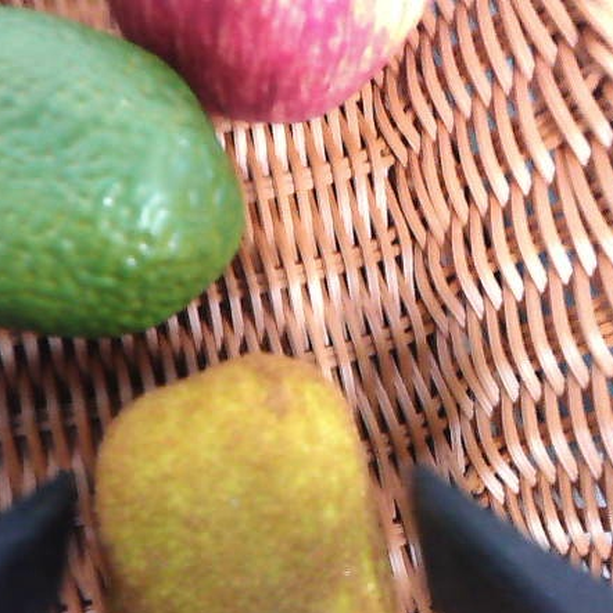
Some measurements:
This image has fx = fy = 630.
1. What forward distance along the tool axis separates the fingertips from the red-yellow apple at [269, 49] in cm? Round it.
2 centimetres
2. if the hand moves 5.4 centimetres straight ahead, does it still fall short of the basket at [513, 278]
No
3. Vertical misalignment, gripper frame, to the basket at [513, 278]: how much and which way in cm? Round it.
Up: 3 centimetres
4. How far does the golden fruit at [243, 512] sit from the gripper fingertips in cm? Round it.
2 centimetres
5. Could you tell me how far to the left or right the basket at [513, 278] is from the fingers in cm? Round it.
Right: 6 centimetres
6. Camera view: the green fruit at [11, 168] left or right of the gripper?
Left
